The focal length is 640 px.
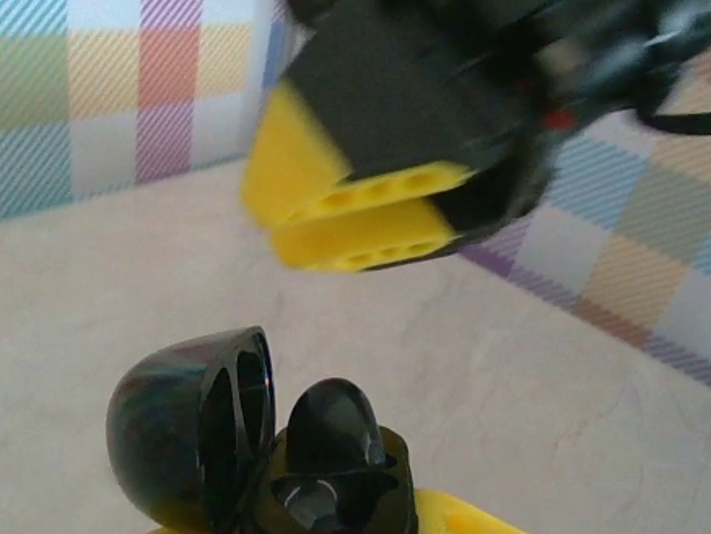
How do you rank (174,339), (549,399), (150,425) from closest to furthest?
(150,425) < (174,339) < (549,399)

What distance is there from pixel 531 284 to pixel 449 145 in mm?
676

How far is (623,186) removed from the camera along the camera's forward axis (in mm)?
717

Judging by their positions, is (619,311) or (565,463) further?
(619,311)

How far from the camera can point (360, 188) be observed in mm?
176

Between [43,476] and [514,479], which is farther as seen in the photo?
[514,479]

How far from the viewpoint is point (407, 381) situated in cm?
54.2

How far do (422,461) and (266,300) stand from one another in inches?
8.50

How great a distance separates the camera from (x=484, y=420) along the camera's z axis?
521 mm

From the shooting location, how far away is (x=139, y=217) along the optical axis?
2.204ft

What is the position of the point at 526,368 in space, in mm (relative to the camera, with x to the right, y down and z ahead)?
(159, 95, 600)

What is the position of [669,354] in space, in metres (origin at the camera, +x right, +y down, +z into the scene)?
(0.356, 0.099, 0.738)

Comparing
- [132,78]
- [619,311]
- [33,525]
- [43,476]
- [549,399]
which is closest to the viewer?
[33,525]

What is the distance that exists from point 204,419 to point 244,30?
2.657ft

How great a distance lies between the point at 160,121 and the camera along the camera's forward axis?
2.477ft

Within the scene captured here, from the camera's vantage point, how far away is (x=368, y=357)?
0.558m

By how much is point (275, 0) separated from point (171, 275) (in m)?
0.431

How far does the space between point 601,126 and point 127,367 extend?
0.549 m

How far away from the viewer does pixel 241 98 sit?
86.0cm

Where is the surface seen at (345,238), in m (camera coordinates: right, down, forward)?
(-0.004, -0.010, 0.229)

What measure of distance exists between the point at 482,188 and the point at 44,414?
0.344m

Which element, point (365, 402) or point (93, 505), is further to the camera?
point (93, 505)

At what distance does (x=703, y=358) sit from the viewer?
0.719 metres
